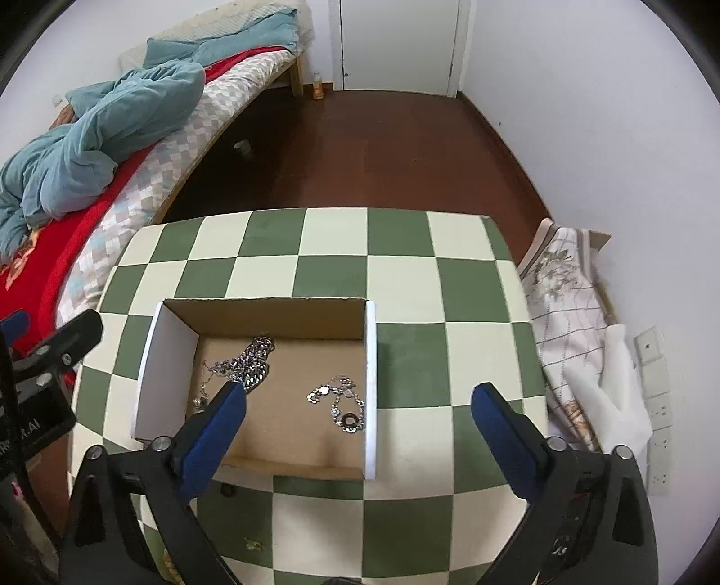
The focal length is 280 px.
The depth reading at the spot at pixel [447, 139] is 129.4 cm.
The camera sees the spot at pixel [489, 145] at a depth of 129.5 cm.
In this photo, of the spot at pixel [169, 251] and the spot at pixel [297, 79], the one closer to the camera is the spot at pixel [169, 251].
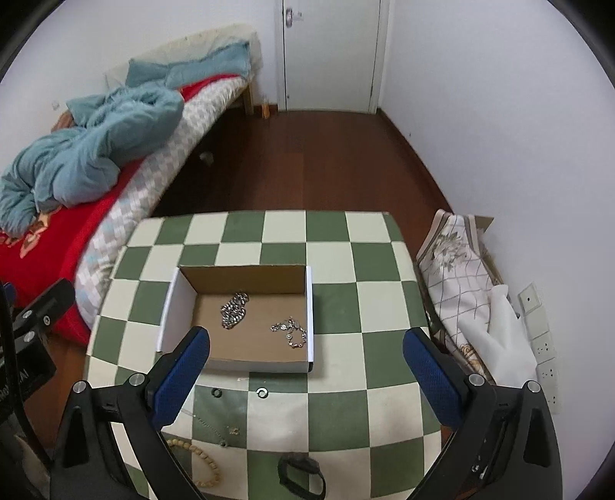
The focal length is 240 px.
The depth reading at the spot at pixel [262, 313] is 33.3 cm.
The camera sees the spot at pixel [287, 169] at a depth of 133.7 cm.
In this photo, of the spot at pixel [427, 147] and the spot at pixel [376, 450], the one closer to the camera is the spot at pixel [376, 450].
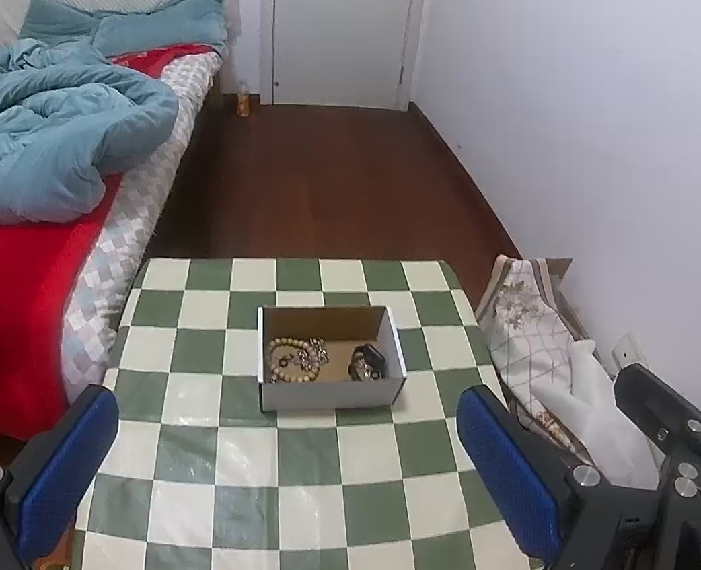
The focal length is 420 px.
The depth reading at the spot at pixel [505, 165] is 155.0 cm.
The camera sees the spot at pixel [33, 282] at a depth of 52.7 cm.
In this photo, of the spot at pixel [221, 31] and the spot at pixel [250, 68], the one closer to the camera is the spot at pixel [221, 31].
